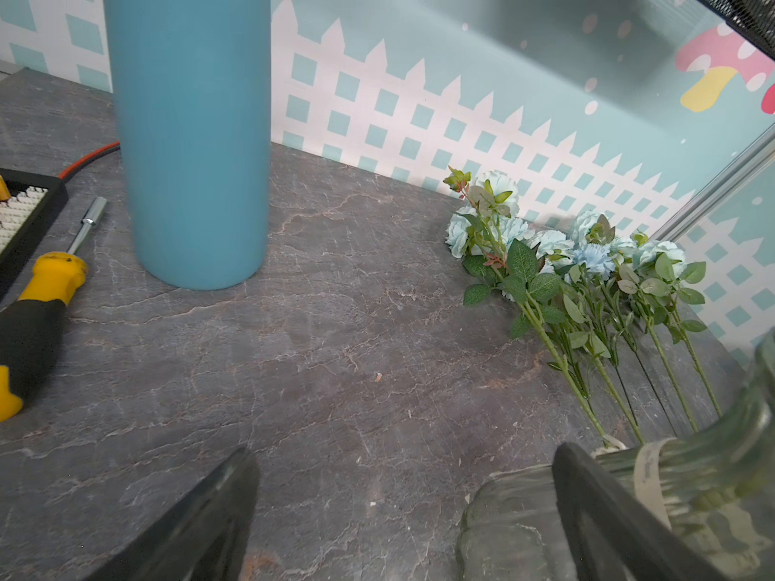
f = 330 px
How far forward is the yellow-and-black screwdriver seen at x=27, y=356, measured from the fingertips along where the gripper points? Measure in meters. It's 0.081 m.
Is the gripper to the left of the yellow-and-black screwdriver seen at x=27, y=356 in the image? No.
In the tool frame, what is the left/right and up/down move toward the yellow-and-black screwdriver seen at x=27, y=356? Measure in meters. Shift 0.209 m to the left and 0.028 m down.
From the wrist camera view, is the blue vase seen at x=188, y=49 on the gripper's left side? Yes.
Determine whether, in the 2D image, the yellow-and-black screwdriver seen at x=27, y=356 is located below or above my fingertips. The yellow-and-black screwdriver seen at x=27, y=356 appears above the fingertips in the 2D image.
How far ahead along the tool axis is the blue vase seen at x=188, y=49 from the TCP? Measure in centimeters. 13.0 cm more.
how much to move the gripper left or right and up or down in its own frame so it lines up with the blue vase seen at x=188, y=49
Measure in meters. The sideways and vertical offset from the gripper's axis to the blue vase seen at x=188, y=49 is 0.107 m to the left and 0.111 m up.
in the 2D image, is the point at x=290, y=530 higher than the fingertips No.
